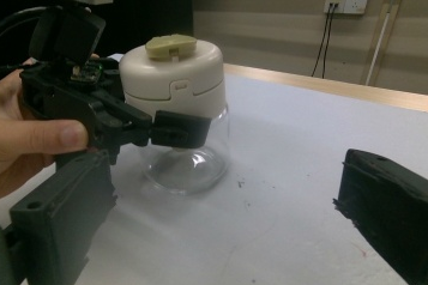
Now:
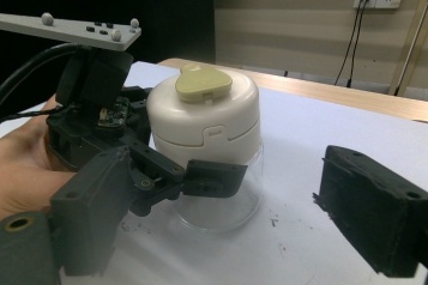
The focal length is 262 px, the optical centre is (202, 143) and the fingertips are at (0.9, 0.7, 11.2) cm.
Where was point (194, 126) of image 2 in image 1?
[162, 80]
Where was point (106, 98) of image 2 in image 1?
[78, 51]
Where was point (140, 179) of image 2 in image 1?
[109, 118]
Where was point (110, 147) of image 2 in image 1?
[82, 97]
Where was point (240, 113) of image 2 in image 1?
[204, 70]
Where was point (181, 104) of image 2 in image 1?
[150, 62]
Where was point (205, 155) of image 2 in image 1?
[172, 107]
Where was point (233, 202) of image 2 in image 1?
[201, 166]
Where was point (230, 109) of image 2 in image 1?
[195, 66]
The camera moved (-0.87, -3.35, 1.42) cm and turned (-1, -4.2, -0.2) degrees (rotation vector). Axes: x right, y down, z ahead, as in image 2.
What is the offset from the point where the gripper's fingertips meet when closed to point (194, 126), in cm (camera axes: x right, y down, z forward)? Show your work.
Same point in image 1: (162, 80)
Lens distortion: small
Without the rotation = (162, 80) rotated by (1, 4.2, 0.2) degrees = (182, 76)
Shift in y = 76 − 126 = -50 px
Pixels from centre = 76 − 143 = -67 px
Depth = (focal length × move down − pixels from centre × move ahead) ÷ shift = (262 × (-3.35) − (-67) × 1.42) ÷ (-50) = (-877.7 − (-95.14)) ÷ (-50) = -782.56 ÷ (-50) = 15.7 cm
Right of the camera = (x − centre x) × depth ÷ focal length = (194 − 202) × 15.7 ÷ 262 = -0.5 cm
Down from the camera = (y − centre y) × depth ÷ focal length = (126 − 143) × 15.7 ÷ 262 = -1.0 cm
From the fingertips = (right, down, depth) − fingertips = (-0.5, -1.0, 15.7) − (0.9, 0.7, 11.2) = (-1.4, -1.7, 4.5) cm
Between the fingers? no
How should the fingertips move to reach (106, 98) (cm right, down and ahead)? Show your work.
Same point in image 1: (78, 51)
Lens distortion: small
Without the rotation = (78, 51) rotated by (1, 4.2, 0.2) degrees = (100, 48)
Shift in y = 48 − 98 = -50 px
Pixels from centre = 48 − 143 = -95 px
Depth = (focal length × move down − pixels from centre × move ahead) ÷ shift = (262 × (-3.35) − (-95) × 1.42) ÷ (-50) = (-877.7 − (-134.9)) ÷ (-50) = -742.8 ÷ (-50) = 14.9 cm
Right of the camera = (x − centre x) × depth ÷ focal length = (106 − 202) × 14.9 ÷ 262 = -5.5 cm
Down from the camera = (y − centre y) × depth ÷ focal length = (98 − 143) × 14.9 ÷ 262 = -2.6 cm
From the fingertips = (right, down, depth) − fingertips = (-5.5, -2.6, 14.9) − (0.9, 0.7, 11.2) = (-6.4, -3.3, 3.7) cm
Between the fingers? no
